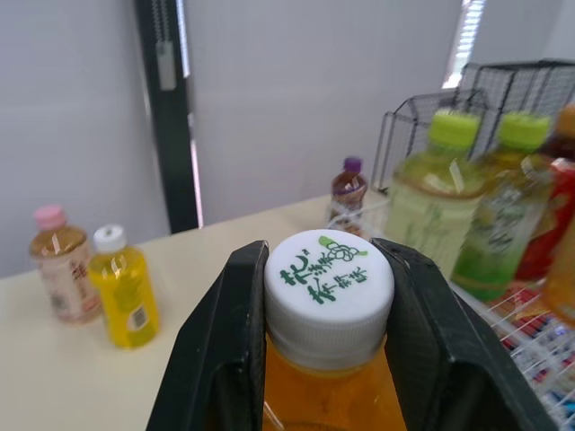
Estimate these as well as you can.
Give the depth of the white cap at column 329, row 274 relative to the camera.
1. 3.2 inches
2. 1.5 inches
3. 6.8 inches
1.

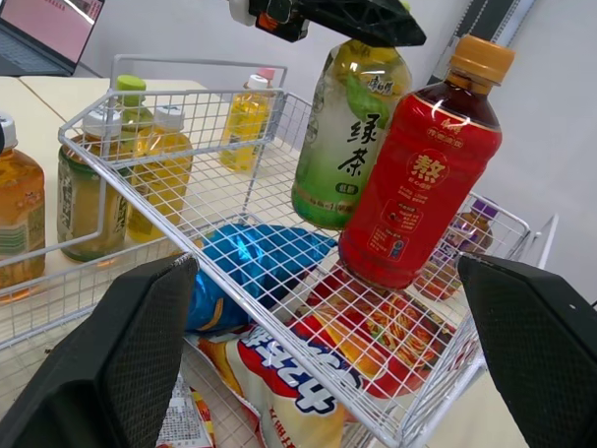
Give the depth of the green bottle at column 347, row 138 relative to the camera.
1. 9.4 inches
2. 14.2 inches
1.

